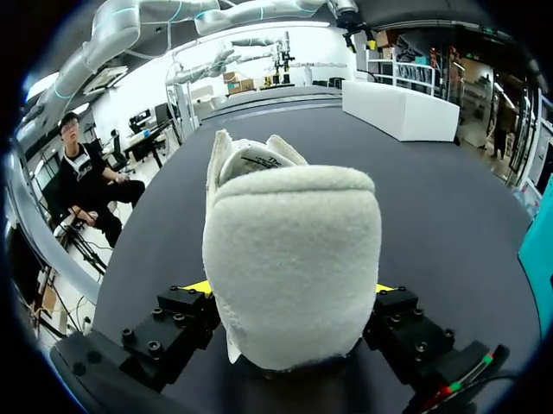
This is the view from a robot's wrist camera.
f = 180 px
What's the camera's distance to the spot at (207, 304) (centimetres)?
7.9
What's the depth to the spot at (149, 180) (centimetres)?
233.1
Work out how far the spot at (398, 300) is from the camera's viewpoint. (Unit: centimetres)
6.5
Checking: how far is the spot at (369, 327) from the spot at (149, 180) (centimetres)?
332.8
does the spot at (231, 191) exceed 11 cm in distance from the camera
No.
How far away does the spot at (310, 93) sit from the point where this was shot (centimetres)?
122.6
